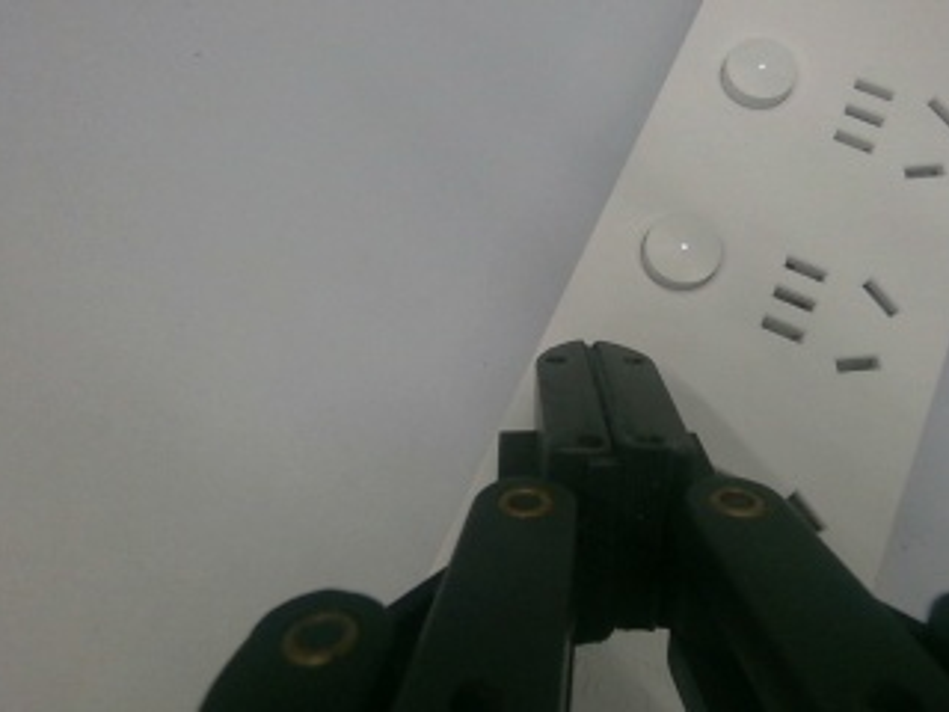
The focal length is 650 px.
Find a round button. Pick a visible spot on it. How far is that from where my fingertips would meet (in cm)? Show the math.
Where the fingertips would meet: at (569, 393), depth: about 11.2 cm
Round button: at (760, 66), depth: about 12.6 cm
Forward = object depth - fingertip depth = 12.6 - 11.2 = 1.4 cm
Right of the fingertips: about 3.9 cm
Down from the fingertips: about -6.3 cm
Total distance = sqrt(forward^2 + right^2 + down^2) = sqrt(1.4^2 + 3.9^2 + (-6.3)^2) = 7.5 cm
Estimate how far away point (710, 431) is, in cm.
10.9
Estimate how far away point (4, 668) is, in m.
0.130
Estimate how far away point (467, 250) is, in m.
0.153
